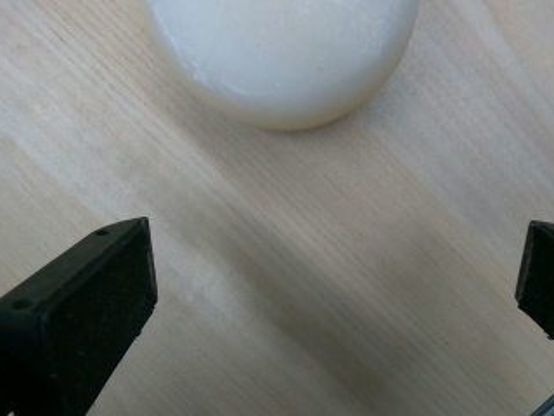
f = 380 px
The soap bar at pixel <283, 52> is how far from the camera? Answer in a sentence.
The distance from the camera to the soap bar at pixel <283, 52> is 8 centimeters.

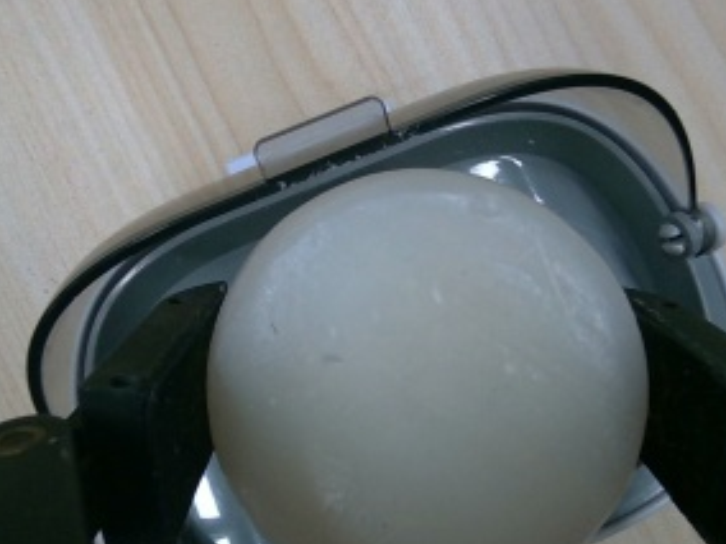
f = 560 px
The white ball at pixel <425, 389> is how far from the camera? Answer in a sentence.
The distance from the camera to the white ball at pixel <425, 389> is 7 centimeters.

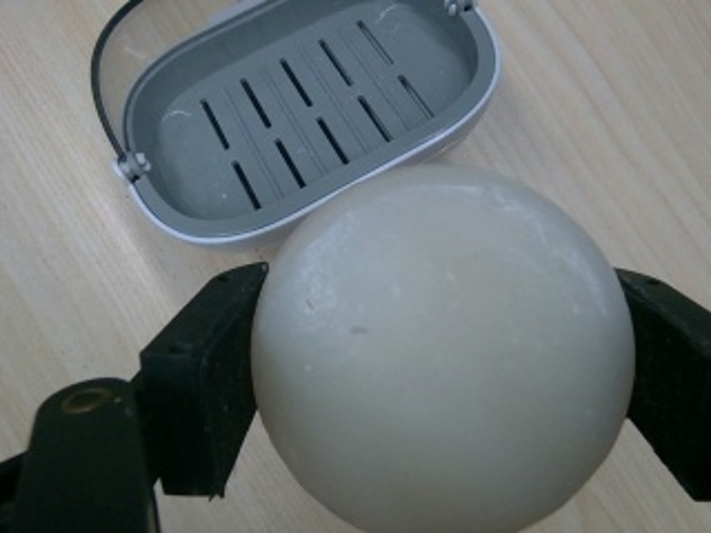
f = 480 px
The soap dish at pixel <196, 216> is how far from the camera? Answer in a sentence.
The distance from the camera to the soap dish at pixel <196, 216> is 17 centimeters.

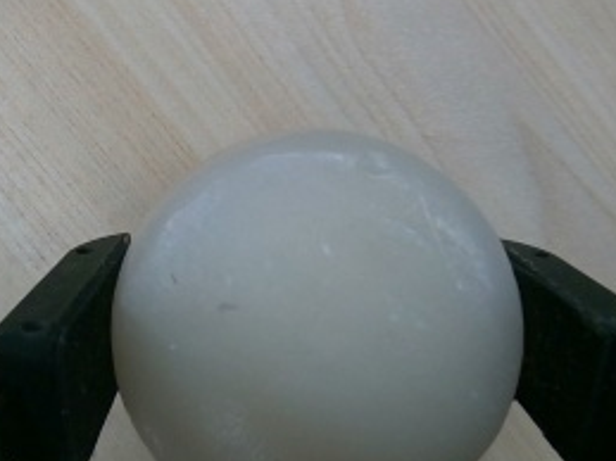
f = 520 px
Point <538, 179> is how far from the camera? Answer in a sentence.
The distance from the camera to point <538, 179> is 14 centimeters.

